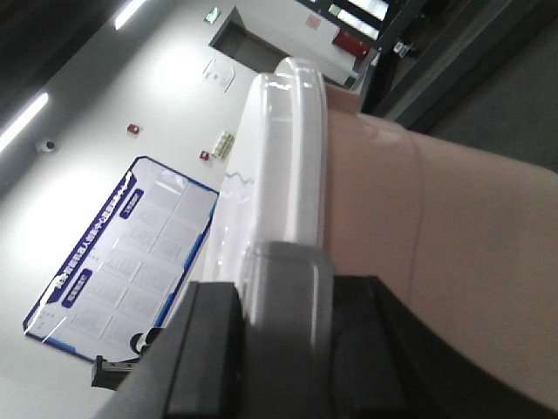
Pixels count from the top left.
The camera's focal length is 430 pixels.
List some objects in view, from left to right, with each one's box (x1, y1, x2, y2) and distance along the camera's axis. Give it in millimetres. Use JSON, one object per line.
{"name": "blue white notice board", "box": [24, 157, 218, 361], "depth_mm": 2616}
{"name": "beige fabric", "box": [324, 86, 558, 410], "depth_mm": 150}

